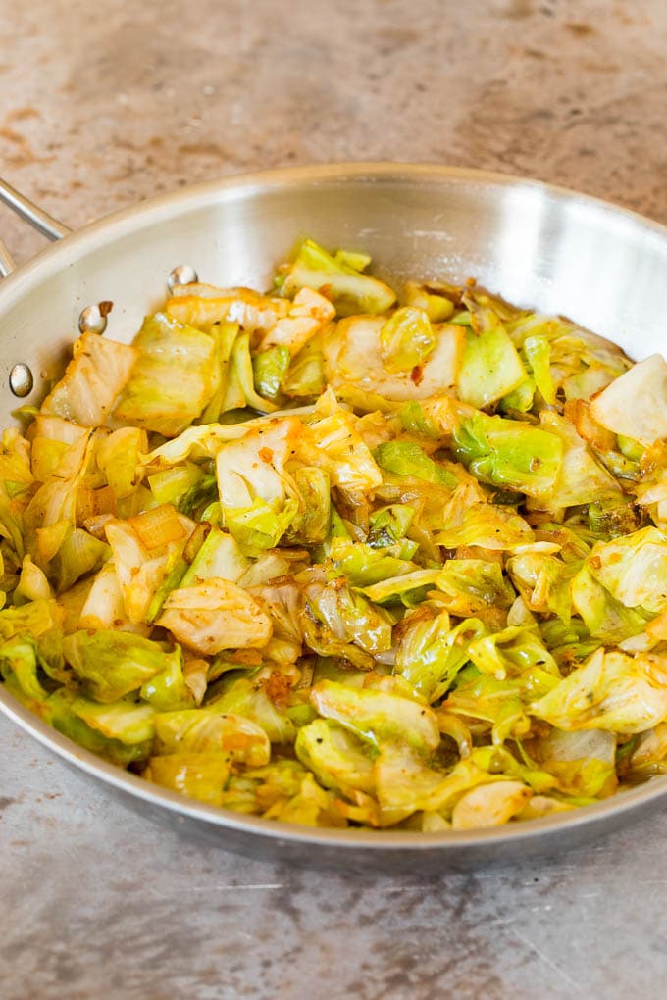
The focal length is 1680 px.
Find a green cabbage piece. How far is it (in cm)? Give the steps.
Location: (378, 715)
Edges: (310, 693), (439, 734)
Size in the image = sqrt((439 - 310)^2 + (734 - 693)^2) = 135 px
Physical size: about 4.8 cm
Depth = focal length * physical size / size in the image = 1680 * 4.8 / 135 = 59.7 cm
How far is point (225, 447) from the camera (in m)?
0.684
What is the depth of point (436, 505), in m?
0.688
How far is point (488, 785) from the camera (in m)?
0.570
